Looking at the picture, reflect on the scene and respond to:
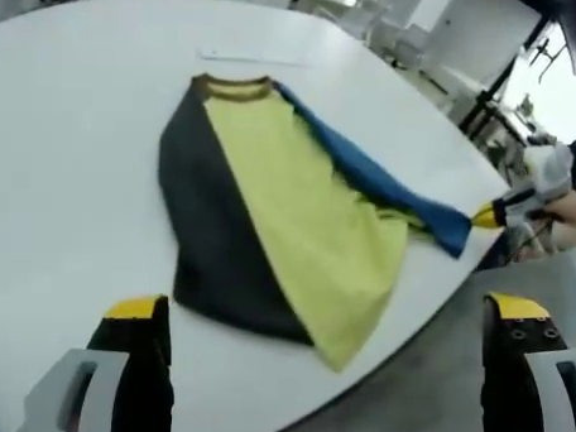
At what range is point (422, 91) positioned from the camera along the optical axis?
3.440 m

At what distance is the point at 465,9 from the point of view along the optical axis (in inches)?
115.12

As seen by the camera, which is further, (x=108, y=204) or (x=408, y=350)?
(x=408, y=350)

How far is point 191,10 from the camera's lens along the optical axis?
0.623 metres

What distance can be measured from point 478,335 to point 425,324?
10.0cm

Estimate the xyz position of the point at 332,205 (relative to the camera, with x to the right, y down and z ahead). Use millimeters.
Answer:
(54, -13, 320)

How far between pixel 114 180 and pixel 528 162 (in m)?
0.537

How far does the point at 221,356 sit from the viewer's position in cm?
19.3

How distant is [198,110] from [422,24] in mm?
4594

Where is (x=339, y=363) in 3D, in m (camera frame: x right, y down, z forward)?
(0.041, 0.135, 0.215)

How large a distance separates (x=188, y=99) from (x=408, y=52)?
3602mm

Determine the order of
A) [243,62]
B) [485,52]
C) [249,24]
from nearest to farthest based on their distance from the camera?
[243,62], [249,24], [485,52]

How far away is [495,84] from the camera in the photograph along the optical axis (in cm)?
69.5

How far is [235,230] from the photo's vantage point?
9.54 inches

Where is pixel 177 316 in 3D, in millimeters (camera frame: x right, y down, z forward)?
(-94, 85, 201)

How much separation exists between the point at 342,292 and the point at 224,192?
0.148 meters

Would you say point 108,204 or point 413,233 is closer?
point 108,204

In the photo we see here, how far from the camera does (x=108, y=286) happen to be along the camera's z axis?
0.624 feet

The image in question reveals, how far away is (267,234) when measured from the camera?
0.832 feet

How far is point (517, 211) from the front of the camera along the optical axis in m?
0.303

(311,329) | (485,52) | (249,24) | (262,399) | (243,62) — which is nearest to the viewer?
(262,399)

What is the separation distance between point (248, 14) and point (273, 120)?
2.158 feet

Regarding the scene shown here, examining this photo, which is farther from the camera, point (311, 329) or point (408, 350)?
point (408, 350)
